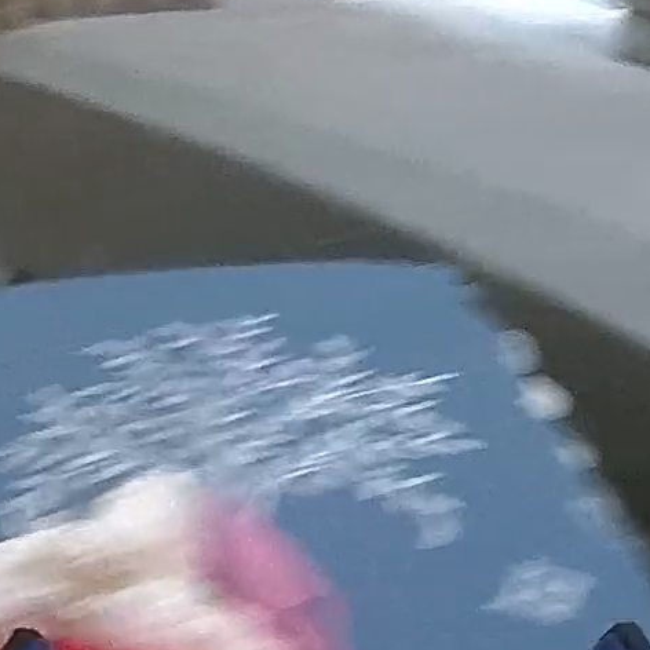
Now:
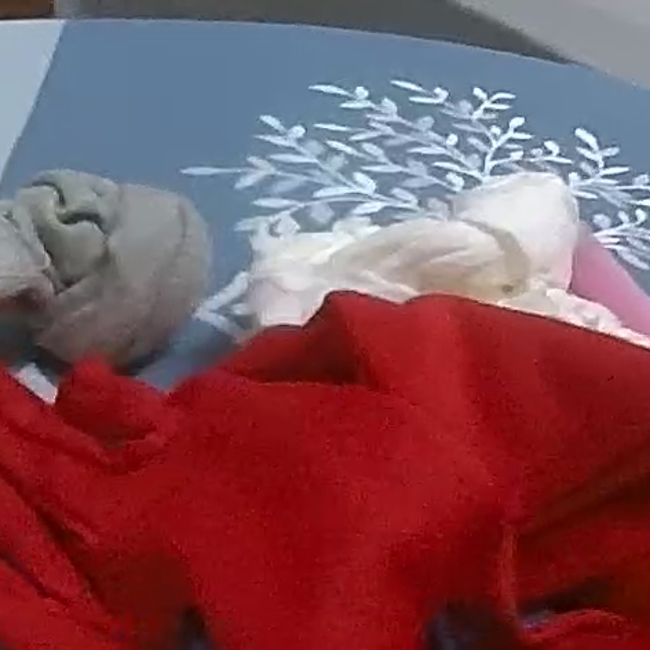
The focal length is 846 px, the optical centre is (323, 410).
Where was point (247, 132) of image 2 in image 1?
[20, 412]
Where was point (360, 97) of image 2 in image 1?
[125, 351]
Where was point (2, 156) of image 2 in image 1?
out of view
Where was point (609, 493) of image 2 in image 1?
out of view
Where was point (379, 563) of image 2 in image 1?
out of view
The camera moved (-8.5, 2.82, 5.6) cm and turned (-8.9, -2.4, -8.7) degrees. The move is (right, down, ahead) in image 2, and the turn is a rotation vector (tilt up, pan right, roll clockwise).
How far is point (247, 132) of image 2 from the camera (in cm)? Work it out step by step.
Same point in image 1: (20, 412)
Lens distortion: too large to triangulate
Depth by eye ≈ 30.7 cm
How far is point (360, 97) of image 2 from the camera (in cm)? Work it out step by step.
Same point in image 1: (125, 351)
Lens distortion: too large to triangulate
Depth by eye ≈ 34.5 cm
